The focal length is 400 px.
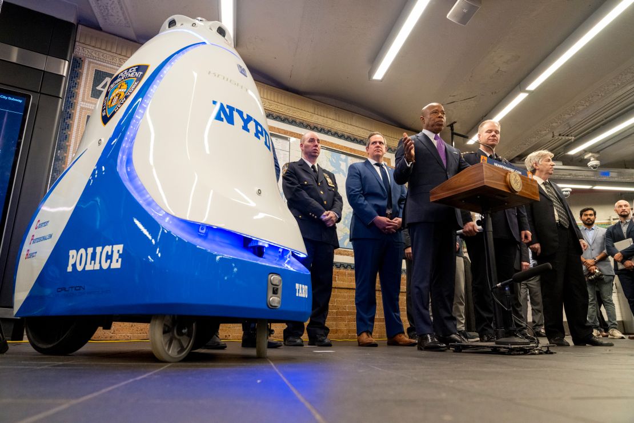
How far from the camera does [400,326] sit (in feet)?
9.73

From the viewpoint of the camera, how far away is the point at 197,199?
1253 millimetres

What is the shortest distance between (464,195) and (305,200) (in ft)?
4.13

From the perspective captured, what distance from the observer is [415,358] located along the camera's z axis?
63.3 inches

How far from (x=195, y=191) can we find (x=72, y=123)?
3.61 metres

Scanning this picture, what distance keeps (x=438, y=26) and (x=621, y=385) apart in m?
4.52

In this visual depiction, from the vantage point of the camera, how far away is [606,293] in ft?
19.7

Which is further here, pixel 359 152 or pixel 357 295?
pixel 359 152

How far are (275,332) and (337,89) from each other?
345 cm

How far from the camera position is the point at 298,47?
4.88 metres

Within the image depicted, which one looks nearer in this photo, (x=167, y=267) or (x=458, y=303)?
(x=167, y=267)

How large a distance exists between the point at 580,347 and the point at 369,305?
1.60m

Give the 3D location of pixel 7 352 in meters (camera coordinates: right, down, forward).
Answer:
(-1.20, 0.55, 1.54)

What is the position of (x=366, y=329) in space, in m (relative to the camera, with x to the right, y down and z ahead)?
(0.35, 0.85, 2.85)

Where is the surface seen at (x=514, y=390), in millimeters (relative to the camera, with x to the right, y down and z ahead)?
(371, 335, 745)

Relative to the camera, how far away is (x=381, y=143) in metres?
3.41

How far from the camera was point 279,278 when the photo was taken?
51.9 inches

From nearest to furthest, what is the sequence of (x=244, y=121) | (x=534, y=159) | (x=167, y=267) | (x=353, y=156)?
(x=167, y=267) → (x=244, y=121) → (x=534, y=159) → (x=353, y=156)

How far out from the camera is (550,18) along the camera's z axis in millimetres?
4477

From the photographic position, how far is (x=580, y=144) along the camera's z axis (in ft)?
24.9

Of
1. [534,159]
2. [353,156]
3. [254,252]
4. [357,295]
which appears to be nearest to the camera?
[254,252]

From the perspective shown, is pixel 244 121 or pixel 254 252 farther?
pixel 244 121

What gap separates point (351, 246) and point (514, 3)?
11.1 ft
